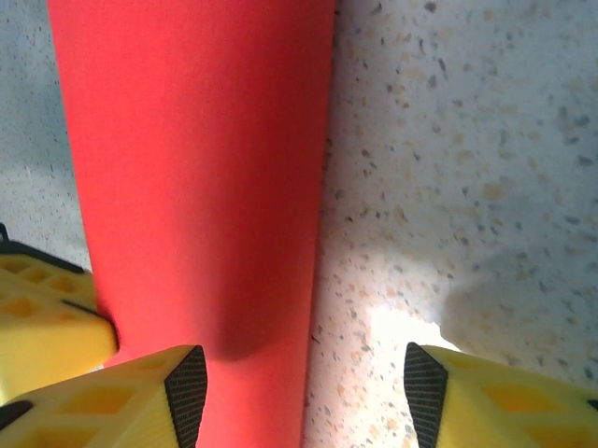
i need the depth for the red paper located at (196, 168)
I need it in cm. 9.3
If you measured straight from the red paper located at (196, 168) to point (314, 67) with a ruler, what would you get (cm)? 3.9
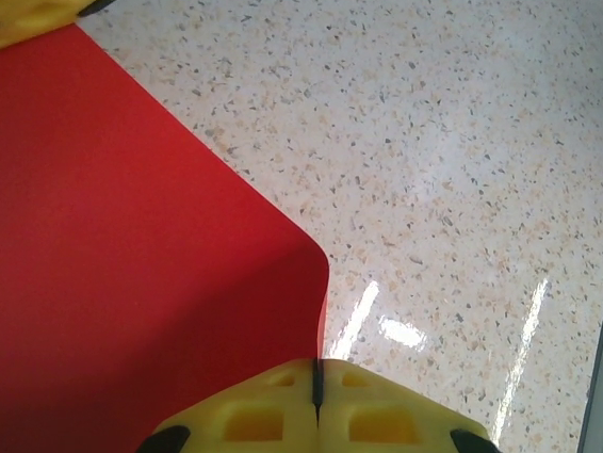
i need the depth for point (22, 224)
I need it in cm. 11.4
If you measured straight from point (500, 107) to point (22, 224) with a ruler, what would you get (cm)? 21.7
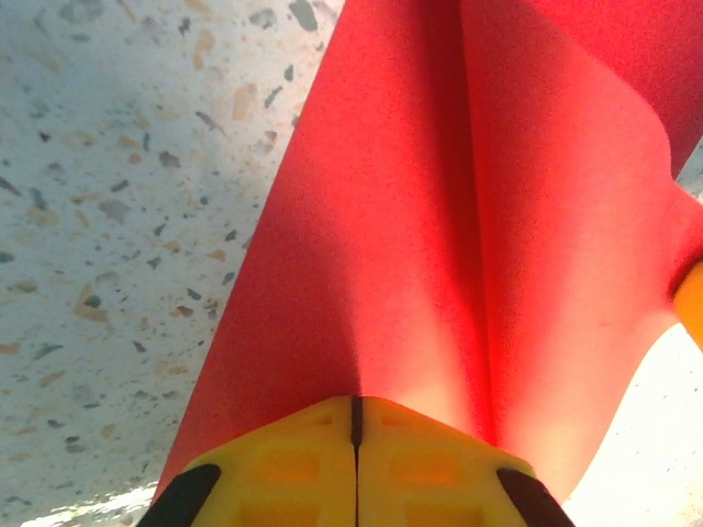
i need the depth for point (677, 437)
I need it in cm. 19.6
If you measured straight from the red sheet located at (441, 220) to point (411, 305) with a ruler, what would you get (cm)? 1.8
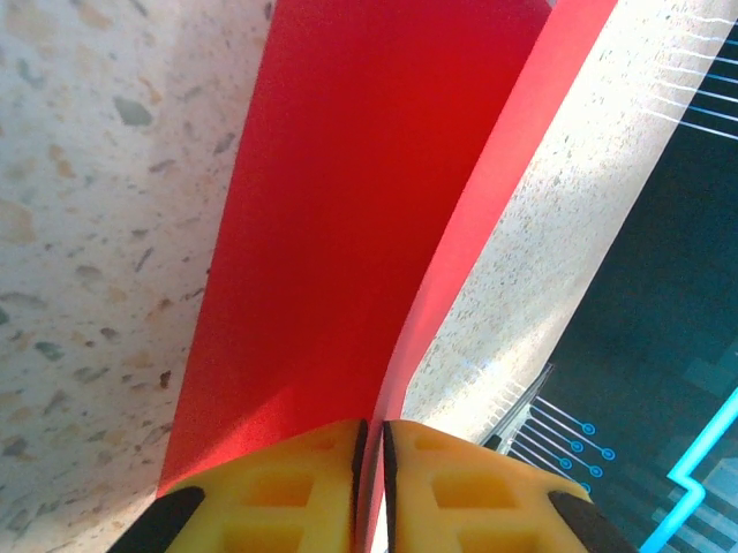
i need the depth for point (362, 98)
I need it in cm. 6.1
If you measured straight from the paper located at (346, 207) to point (284, 59) with a ruler, what would you get (cm)? 2.1
